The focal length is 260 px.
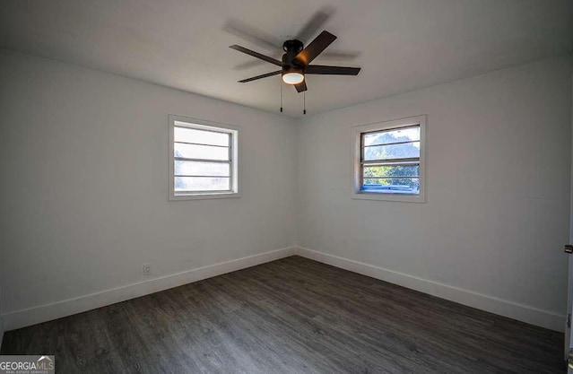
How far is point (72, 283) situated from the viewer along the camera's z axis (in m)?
2.69

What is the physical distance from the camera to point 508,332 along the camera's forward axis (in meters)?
2.42

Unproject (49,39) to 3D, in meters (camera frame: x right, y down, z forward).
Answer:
(-2.02, -1.26, 2.21)

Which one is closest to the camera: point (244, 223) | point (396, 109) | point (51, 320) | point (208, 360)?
point (208, 360)

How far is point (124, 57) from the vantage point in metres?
2.53

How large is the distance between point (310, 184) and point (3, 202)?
12.6 ft

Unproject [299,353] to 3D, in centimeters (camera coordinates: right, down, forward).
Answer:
(10, 135, 210)

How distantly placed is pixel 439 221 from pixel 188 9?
3367 millimetres

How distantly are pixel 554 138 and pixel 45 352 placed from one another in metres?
4.85

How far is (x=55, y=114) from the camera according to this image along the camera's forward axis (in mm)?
2580

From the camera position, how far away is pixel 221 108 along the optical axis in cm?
386

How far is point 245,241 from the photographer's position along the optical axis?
13.8 ft

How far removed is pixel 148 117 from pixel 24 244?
175 centimetres

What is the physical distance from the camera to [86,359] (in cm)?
202

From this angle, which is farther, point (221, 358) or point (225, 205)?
point (225, 205)

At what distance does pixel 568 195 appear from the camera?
7.93 ft

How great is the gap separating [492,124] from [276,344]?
10.2 ft

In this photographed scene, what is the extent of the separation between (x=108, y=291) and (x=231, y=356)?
1765mm

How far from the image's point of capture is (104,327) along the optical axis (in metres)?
2.44

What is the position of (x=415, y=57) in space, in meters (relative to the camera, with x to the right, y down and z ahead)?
(1.24, -1.24, 2.50)

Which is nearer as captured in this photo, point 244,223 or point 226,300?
point 226,300

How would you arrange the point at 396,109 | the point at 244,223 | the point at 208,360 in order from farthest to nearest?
the point at 244,223, the point at 396,109, the point at 208,360

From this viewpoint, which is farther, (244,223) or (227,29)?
(244,223)
